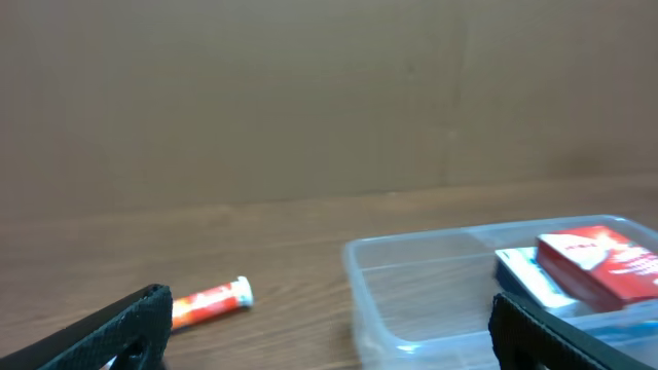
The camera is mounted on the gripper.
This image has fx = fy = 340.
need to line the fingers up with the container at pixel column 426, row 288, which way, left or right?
Right
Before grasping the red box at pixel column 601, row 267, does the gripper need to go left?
No
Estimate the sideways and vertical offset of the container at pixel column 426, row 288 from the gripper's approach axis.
Right 10.5 cm and down 18.9 cm
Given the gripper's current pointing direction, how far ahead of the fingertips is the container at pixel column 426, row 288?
~20.9 cm
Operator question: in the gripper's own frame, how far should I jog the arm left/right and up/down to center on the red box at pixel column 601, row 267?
Right 22.5 cm and down 10.8 cm
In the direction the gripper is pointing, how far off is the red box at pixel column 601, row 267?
~14.6 cm
